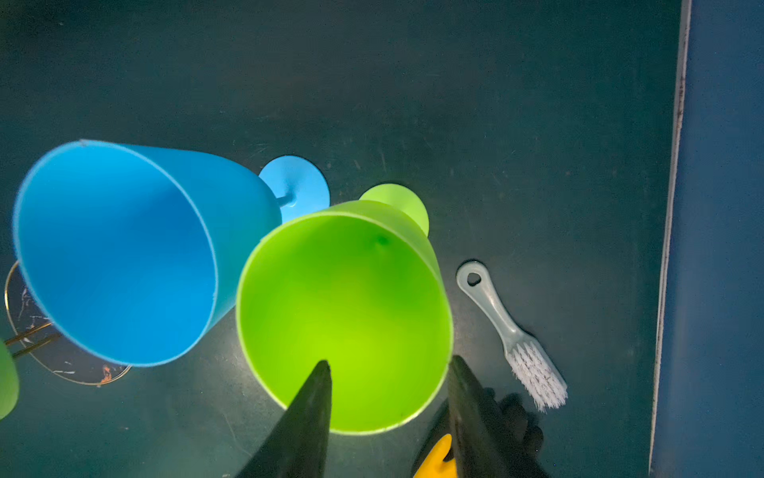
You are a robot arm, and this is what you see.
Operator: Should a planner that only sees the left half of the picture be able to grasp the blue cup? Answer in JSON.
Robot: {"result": "yes"}
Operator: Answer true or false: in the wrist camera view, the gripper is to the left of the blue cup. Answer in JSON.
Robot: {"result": "false"}
